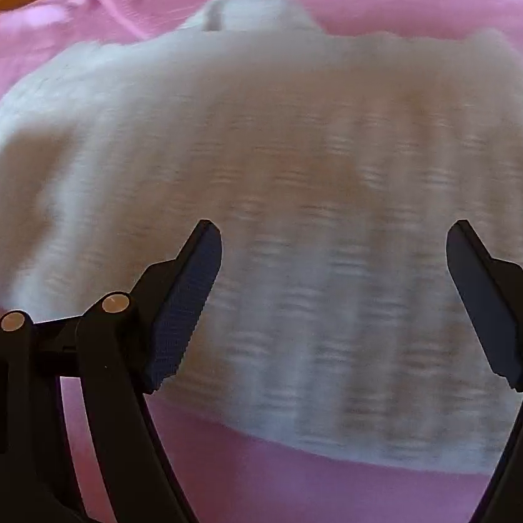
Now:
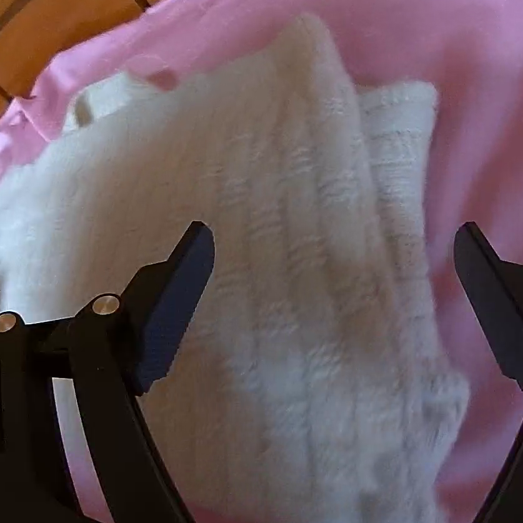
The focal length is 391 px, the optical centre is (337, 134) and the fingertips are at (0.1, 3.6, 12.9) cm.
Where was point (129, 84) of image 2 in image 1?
[294, 12]
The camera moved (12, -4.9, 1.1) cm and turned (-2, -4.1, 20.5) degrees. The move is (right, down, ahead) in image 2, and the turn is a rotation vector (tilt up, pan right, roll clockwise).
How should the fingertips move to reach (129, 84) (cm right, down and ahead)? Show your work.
Match in image 1: (294, 12)
Lens distortion: too large to triangulate
Depth by eye ≈ 28.6 cm
Right of the camera ≈ -17.0 cm
Down from the camera ≈ -4.1 cm
Offset = (right, down, depth) − fingertips = (-17.0, -4.1, 28.6) − (0.1, 3.6, 12.9) = (-17.1, -7.7, 15.7) cm
Between the fingers? no
